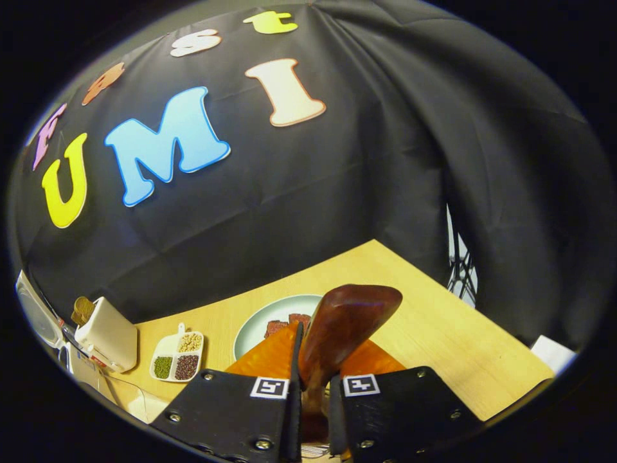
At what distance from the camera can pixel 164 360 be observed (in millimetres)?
268

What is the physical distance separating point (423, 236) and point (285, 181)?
45.9cm

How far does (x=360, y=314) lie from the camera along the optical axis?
0.062 m

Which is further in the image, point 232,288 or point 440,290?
point 232,288

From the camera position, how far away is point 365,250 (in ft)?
1.631

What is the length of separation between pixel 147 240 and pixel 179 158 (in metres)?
0.271

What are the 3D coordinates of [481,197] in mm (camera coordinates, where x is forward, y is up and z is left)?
(400, 107, -456)

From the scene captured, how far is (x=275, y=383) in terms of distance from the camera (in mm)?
60

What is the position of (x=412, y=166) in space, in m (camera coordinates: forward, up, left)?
(0.534, 0.219, -0.307)

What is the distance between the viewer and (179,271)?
504mm

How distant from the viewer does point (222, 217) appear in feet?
1.682

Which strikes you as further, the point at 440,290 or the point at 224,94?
the point at 224,94

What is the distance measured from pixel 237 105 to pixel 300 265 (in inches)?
21.99

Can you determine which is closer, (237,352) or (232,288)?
(237,352)

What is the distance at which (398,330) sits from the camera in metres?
0.257

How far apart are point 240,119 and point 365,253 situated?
1.691ft

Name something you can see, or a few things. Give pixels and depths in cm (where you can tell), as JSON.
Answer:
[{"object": "plate", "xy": [262, 319], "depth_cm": 34.5}, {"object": "toaster", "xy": [105, 344]}, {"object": "spoon", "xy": [343, 328], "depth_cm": 6.3}]

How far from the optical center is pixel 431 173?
520 mm
